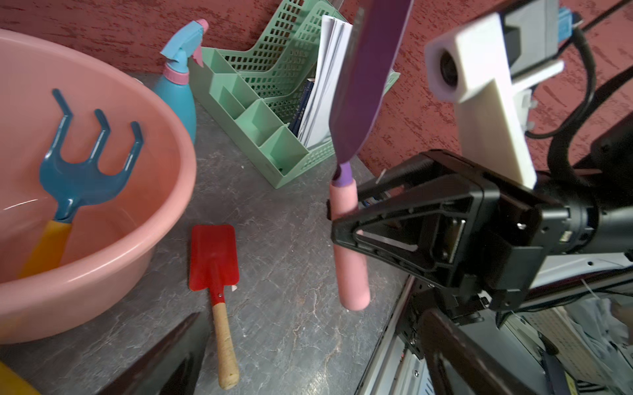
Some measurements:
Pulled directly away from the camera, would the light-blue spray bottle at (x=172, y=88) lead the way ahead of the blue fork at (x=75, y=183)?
Yes
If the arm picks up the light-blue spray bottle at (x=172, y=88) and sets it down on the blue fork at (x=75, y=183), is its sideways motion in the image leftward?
Yes
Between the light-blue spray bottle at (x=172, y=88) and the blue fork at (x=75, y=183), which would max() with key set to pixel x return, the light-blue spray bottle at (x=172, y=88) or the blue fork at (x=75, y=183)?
The light-blue spray bottle
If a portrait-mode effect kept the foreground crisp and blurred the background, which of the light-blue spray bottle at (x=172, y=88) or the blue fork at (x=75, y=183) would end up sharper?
The blue fork
